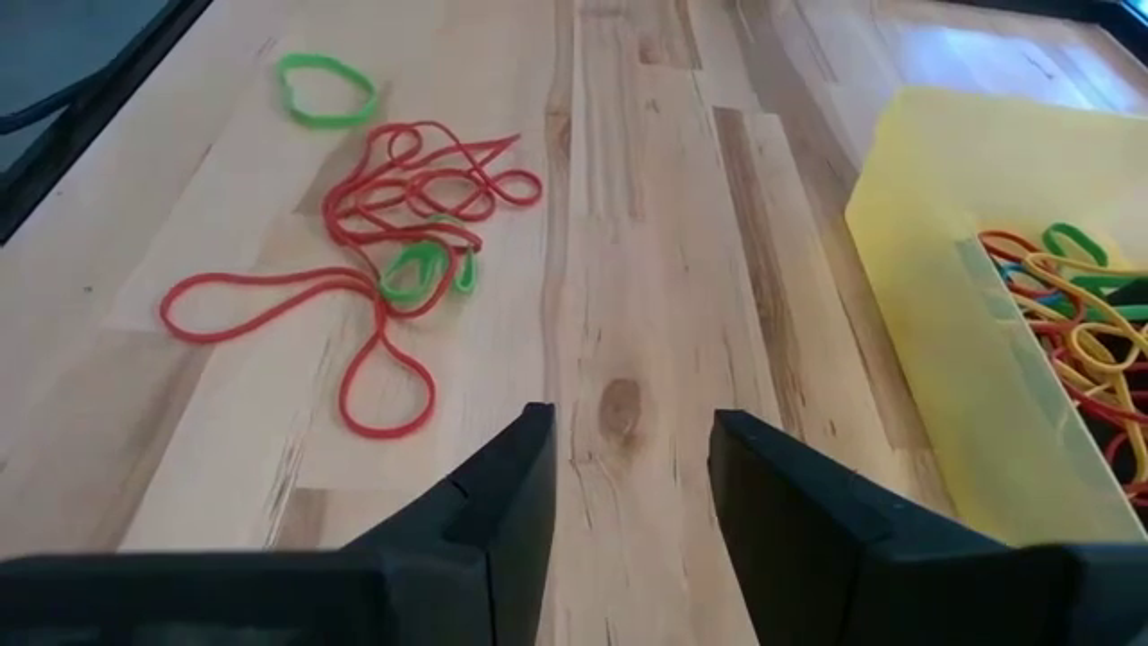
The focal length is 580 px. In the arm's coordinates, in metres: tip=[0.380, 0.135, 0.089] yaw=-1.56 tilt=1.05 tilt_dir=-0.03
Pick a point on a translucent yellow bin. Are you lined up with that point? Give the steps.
Translucent yellow bin: pixel (987, 162)
Spot straight below the gripper: (591, 577)
Offset right in the image ≈ 0.207 m
Offset up in the image ≈ 0.207 m
Image right, in the arm's axes = (cos(yaw), sin(yaw)) = (cos(-1.56), sin(-1.56)) = (0.011, -1.000)
Image up, in the arm's axes = (-sin(yaw), cos(yaw)) = (1.000, 0.011)
Move = offset right * image right + offset up * image up = 0.207 * (0.011, -1.000) + 0.207 * (1.000, 0.011) = (0.209, -0.205) m
Goal = tip + move = (0.380, 0.135) + (0.209, -0.205) = (0.589, -0.070) m
Length of the move = sqrt(0.209^2 + (-0.205)^2) = 0.293 m
Lined up (within 0.02 m)? 0.293 >= 0.02, so no
